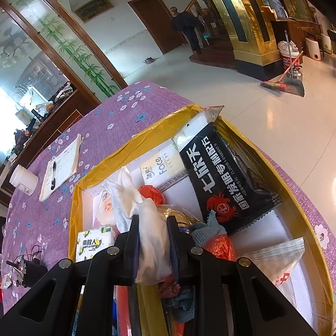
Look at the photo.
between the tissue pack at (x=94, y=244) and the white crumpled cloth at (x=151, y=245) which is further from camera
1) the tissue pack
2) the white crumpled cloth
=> 1
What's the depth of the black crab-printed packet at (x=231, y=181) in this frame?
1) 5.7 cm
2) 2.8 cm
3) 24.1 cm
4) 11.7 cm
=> 4
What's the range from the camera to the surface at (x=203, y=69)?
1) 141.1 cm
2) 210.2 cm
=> 2
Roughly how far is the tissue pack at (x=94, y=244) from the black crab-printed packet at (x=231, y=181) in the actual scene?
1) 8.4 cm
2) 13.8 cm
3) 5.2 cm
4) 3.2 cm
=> 2
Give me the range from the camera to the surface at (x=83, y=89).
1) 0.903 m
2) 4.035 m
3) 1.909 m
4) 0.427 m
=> 1
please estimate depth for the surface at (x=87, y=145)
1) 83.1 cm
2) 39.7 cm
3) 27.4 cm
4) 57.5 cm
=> 2
